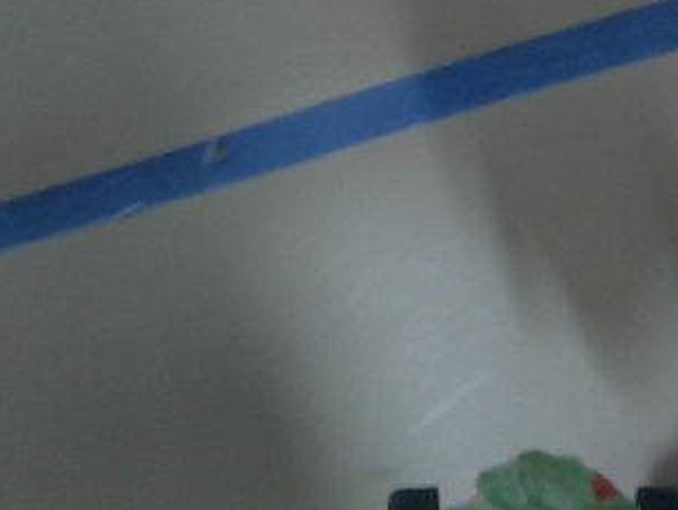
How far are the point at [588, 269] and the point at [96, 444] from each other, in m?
About 0.110 m
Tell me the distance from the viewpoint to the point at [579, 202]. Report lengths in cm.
About 19.5 cm
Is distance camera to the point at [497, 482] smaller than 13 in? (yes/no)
Yes
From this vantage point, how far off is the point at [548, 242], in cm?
About 19.8 cm
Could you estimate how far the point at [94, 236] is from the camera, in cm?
About 21.5 cm
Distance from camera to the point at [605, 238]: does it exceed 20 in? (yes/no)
No
